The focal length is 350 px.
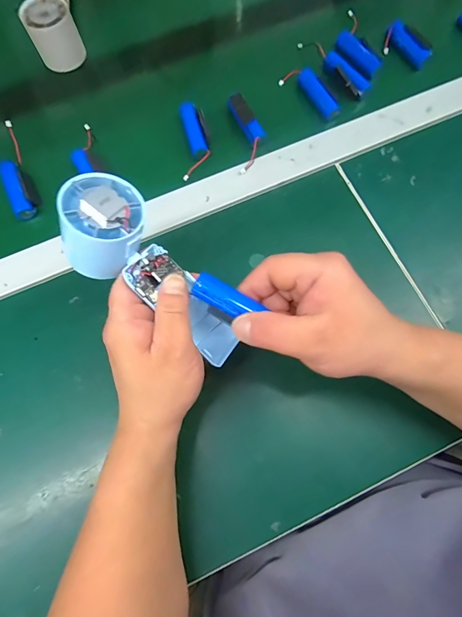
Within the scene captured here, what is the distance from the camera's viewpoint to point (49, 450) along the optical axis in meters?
0.307

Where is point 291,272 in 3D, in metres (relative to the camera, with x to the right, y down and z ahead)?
(0.039, -0.023, 0.222)

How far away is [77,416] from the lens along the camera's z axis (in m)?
0.317

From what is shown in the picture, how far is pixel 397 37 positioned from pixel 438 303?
1.067 ft

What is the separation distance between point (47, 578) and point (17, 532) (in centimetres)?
4.3

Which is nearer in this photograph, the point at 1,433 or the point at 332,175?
the point at 1,433

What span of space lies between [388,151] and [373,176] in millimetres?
36

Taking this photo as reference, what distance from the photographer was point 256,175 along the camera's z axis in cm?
37.7

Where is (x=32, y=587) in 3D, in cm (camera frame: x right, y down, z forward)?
(-15.7, 22.0, 27.7)

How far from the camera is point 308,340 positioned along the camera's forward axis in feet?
0.691

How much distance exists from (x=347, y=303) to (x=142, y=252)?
0.145m

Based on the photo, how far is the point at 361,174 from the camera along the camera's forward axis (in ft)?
1.244

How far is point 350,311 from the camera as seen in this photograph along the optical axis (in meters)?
0.209

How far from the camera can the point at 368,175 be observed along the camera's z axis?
14.95 inches

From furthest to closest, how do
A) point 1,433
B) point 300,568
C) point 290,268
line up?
point 1,433
point 300,568
point 290,268

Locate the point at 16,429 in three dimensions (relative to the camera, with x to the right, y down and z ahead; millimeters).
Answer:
(-190, 108, 311)

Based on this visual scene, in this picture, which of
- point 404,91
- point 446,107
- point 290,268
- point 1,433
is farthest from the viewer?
point 404,91

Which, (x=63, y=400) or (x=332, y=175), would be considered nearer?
(x=63, y=400)

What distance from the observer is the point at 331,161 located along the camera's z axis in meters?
0.381

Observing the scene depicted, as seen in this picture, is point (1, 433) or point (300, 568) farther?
point (1, 433)

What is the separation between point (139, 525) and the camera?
8.80 inches

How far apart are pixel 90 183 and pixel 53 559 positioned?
0.958 feet

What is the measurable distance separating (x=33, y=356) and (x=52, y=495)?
122 mm
